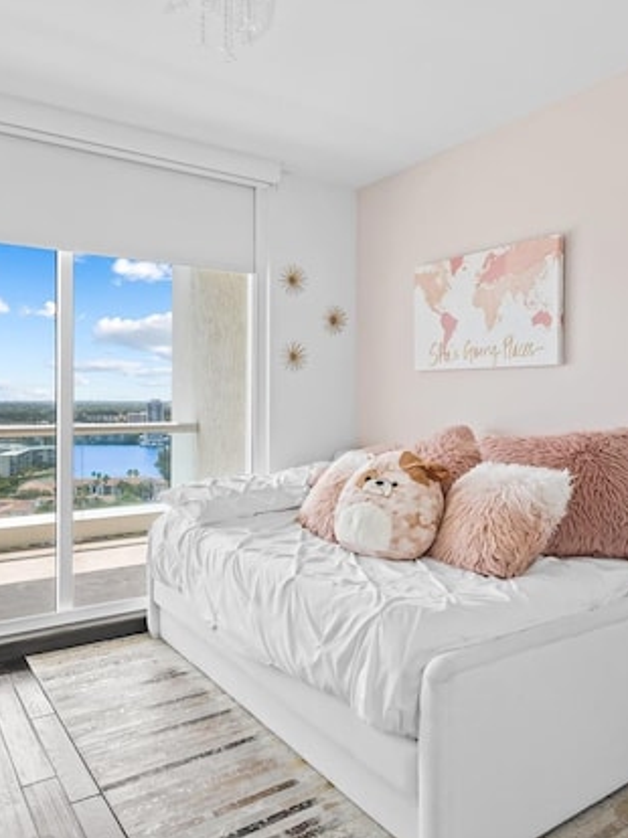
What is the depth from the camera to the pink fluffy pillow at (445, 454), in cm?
273.8
